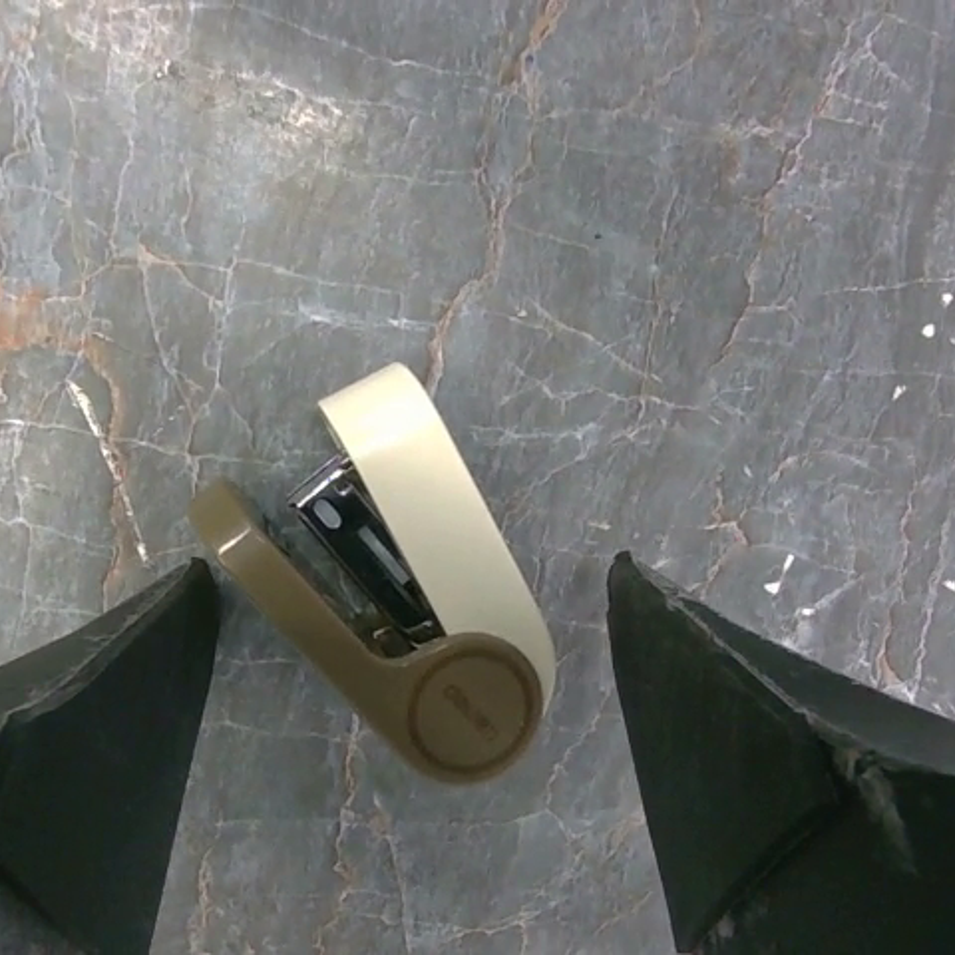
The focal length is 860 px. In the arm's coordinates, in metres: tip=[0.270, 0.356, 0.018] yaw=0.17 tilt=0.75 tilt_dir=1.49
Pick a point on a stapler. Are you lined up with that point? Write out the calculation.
Stapler: at (436, 661)
Where the gripper would land if it went straight down: (408, 576)
Error right in the image ≈ 0.000 m
Error up in the image ≈ -0.009 m
Image right, in the arm's axes = (cos(yaw), sin(yaw)) = (cos(0.17), sin(0.17)) = (0.986, 0.169)
Image up, in the arm's axes = (-sin(yaw), cos(yaw)) = (-0.169, 0.986)
Move = error right × image right + error up × image up = 0.000 × (0.986, 0.169) + (-0.009) × (-0.169, 0.986) = (0.002, -0.009) m
Target = tip + move = (0.270, 0.356) + (0.002, -0.009) = (0.272, 0.347) m
Length of the move = √(0.002² + (-0.009)²) = 0.009 m
Lined up (within 0.02 m)? 0.009 < 0.02, so yes
